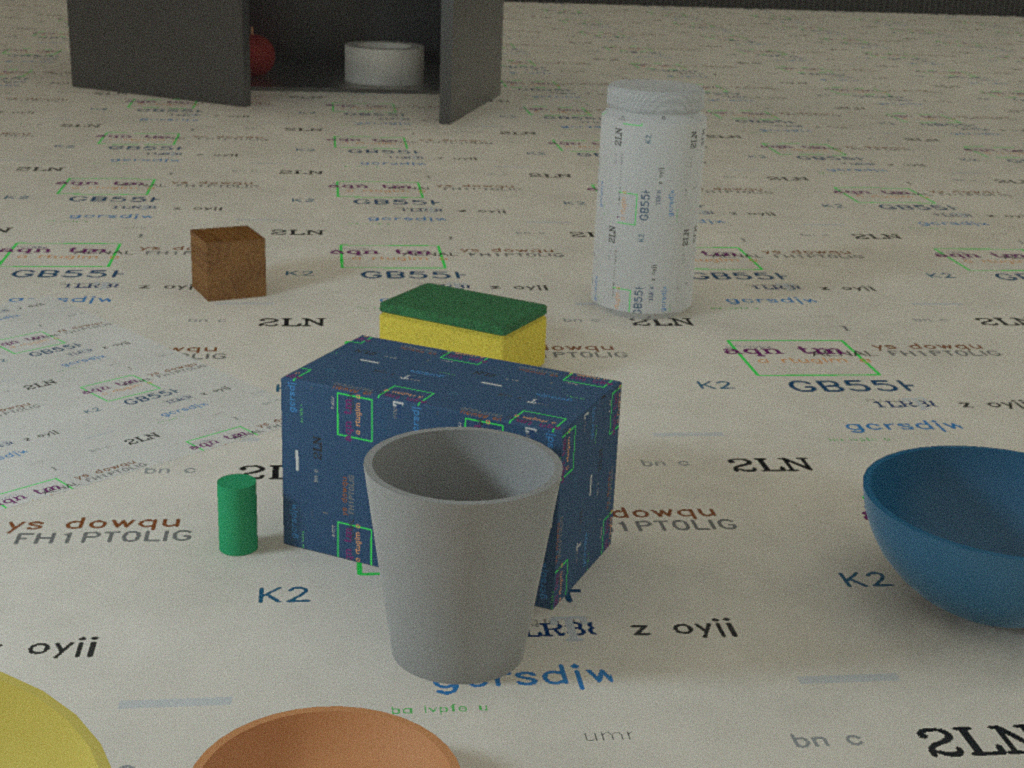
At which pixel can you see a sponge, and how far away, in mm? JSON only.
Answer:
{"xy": [467, 323], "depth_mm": 813}

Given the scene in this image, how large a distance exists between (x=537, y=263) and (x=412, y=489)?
0.567 metres

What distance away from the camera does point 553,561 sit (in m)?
0.564

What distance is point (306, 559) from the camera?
1.989ft

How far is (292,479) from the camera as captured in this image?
60.6cm

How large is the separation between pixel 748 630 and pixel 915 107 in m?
1.567

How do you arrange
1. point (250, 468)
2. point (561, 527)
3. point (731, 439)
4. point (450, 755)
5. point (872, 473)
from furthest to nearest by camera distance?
1. point (731, 439)
2. point (250, 468)
3. point (872, 473)
4. point (561, 527)
5. point (450, 755)

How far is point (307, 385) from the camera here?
1.929ft

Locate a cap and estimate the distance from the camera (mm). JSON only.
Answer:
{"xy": [237, 514], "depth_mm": 599}

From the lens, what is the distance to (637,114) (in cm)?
91.6

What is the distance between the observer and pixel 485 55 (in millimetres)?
1811

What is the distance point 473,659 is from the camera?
0.512m

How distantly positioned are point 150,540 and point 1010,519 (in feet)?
1.247

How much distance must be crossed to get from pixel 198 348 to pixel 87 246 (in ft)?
0.889

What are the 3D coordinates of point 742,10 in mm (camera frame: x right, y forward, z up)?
(562, 3447, 911)

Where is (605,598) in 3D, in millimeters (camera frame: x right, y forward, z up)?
(39, 583, -89)

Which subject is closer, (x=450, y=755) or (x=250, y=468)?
(x=450, y=755)

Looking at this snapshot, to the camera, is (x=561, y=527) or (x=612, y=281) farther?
(x=612, y=281)

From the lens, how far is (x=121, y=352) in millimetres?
853
